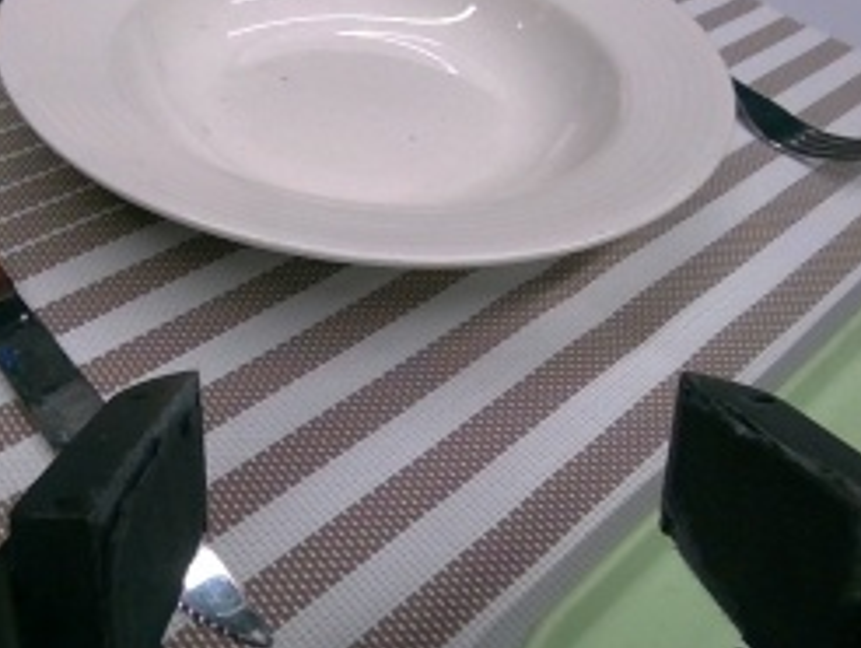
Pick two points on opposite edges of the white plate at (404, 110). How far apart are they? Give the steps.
Actual size ≈ 18.6 cm
Opposite edges: (22, 110), (729, 110)
Size in pixels = 729 − 22 = 707 px
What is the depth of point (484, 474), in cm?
16.9
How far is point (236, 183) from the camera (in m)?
0.18
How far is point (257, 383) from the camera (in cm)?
17.9
